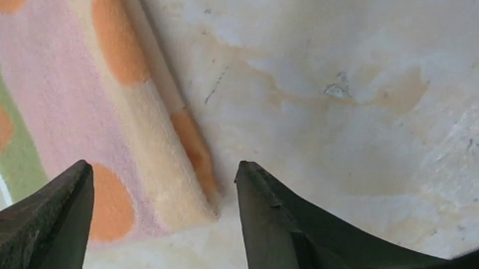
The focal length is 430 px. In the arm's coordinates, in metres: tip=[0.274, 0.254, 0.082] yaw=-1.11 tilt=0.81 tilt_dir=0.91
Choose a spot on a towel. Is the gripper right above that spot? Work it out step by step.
Towel: at (43, 31)
Going straight down, the gripper lands at: (227, 131)
Error right in the picture ≈ -0.097 m
Error up in the picture ≈ 0.049 m
Picture right, in the arm's axes = (cos(yaw), sin(yaw)) = (cos(-1.11), sin(-1.11)) = (0.445, -0.896)
Picture up, in the arm's axes = (-sin(yaw), cos(yaw)) = (0.896, 0.445)
Move = error right × picture right + error up × picture up = -0.097 × (0.445, -0.896) + 0.049 × (0.896, 0.445) = (0.001, 0.109) m
Target = tip + move = (0.274, 0.254) + (0.001, 0.109) = (0.275, 0.363) m
Distance to move = √(0.001² + 0.109²) = 0.109 m
Lined up (within 0.02 m)? 0.109 ≥ 0.02, so no
